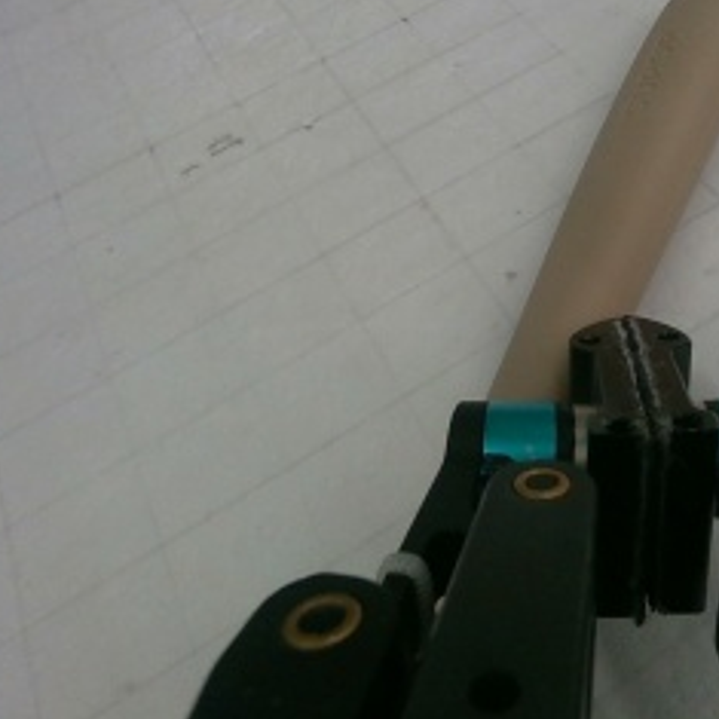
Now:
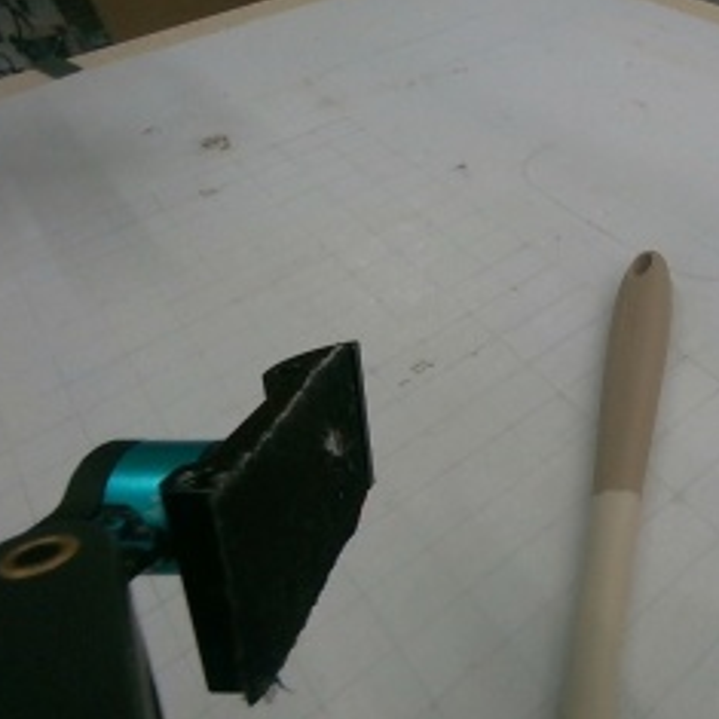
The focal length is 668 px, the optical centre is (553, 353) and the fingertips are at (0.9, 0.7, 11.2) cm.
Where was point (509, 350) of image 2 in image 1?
[363, 122]
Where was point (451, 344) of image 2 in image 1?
[278, 109]
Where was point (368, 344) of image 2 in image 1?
[163, 104]
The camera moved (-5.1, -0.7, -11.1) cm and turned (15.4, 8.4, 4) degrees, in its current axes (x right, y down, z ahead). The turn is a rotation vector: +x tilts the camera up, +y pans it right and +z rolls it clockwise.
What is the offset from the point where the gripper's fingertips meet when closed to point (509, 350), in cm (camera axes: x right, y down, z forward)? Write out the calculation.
In image 1: (363, 122)
Lens distortion: small
Without the rotation = (363, 122) rotated by (-15.4, -8.4, -4) degrees = (255, 320)
Shift in x = 255 − 509 = -254 px
Pixels from centre = 255 − 553 = -298 px
Depth = (focal length × move right − pixels from centre × move ahead) ÷ shift = (668 × (-5.1) − (-298) × (-11.1)) ÷ (-254) = (-3406.8 − 3307.8) ÷ (-254) = -6714.6 ÷ (-254) = 26.4 cm
Right of the camera = (x − centre x) × depth ÷ focal length = (509 − 553) × 26.4 ÷ 668 = -1.7 cm
Down from the camera = (y − centre y) × depth ÷ focal length = (350 − 353) × 26.4 ÷ 668 = -0.1 cm
From the fingertips = (right, down, depth) − fingertips = (-1.7, -0.1, 26.4) − (0.9, 0.7, 11.2) = (-2.6, -0.8, 15.2) cm
Would the fingertips close on that exact spot? no
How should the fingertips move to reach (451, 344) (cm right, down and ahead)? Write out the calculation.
In image 1: (278, 109)
Lens distortion: small
Without the rotation = (278, 109) rotated by (-15.4, -8.4, -4) degrees = (164, 311)
Shift in x = 164 − 451 = -287 px
Pixels from centre = 164 − 553 = -389 px
Depth = (focal length × move right − pixels from centre × move ahead) ÷ shift = (668 × (-5.1) − (-389) × (-11.1)) ÷ (-287) = (-3406.8 − 4317.9) ÷ (-287) = -7724.7 ÷ (-287) = 26.9 cm
Right of the camera = (x − centre x) × depth ÷ focal length = (451 − 553) × 26.9 ÷ 668 = -4.1 cm
Down from the camera = (y − centre y) × depth ÷ focal length = (344 − 353) × 26.9 ÷ 668 = -0.4 cm
From the fingertips = (right, down, depth) − fingertips = (-4.1, -0.4, 26.9) − (0.9, 0.7, 11.2) = (-5.0, -1.1, 15.7) cm
Would the fingertips close on that exact spot? no
